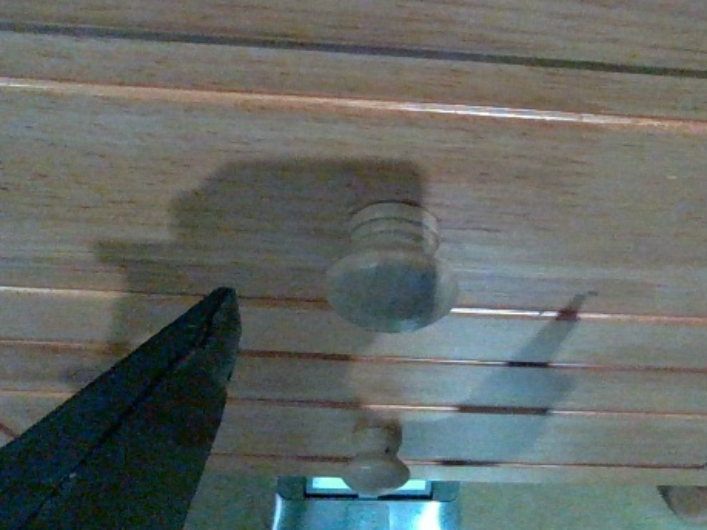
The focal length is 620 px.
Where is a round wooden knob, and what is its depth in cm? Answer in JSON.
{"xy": [388, 270], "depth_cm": 9.8}
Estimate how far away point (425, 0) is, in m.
0.076
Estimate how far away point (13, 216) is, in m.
0.109
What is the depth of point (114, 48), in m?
0.081
